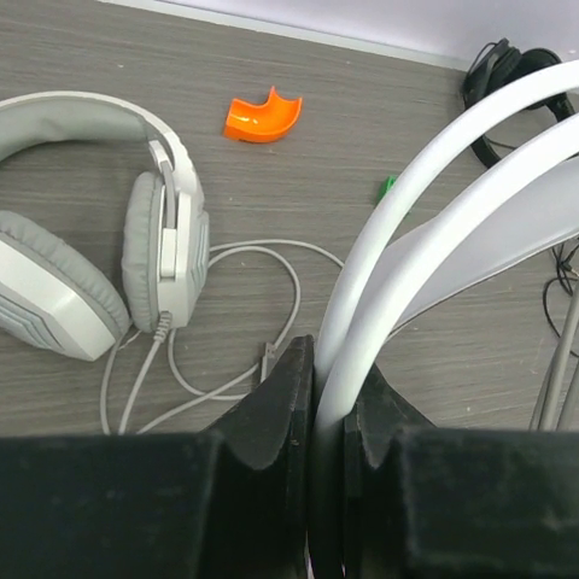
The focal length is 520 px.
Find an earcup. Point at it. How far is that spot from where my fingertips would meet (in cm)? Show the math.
Where the fingertips would meet: at (326, 355), depth ≈ 14.9 cm
Earcup: at (145, 208), depth ≈ 34.2 cm
Ahead = object depth − fingertip depth = 34.2 − 14.9 = 19.3 cm
Right of the fingertips ≈ -12.2 cm
Down from the fingertips ≈ -7.3 cm
Total distance = √(ahead² + right² + down²) = √(19.3² + (-12.2)² + (-7.3)²) = 24.0 cm
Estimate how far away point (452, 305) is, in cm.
53.3
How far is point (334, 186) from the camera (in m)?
0.522
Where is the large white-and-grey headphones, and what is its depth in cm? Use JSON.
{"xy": [39, 290], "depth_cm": 29.9}
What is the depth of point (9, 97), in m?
0.425
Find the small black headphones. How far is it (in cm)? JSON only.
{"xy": [503, 65], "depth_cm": 60.4}
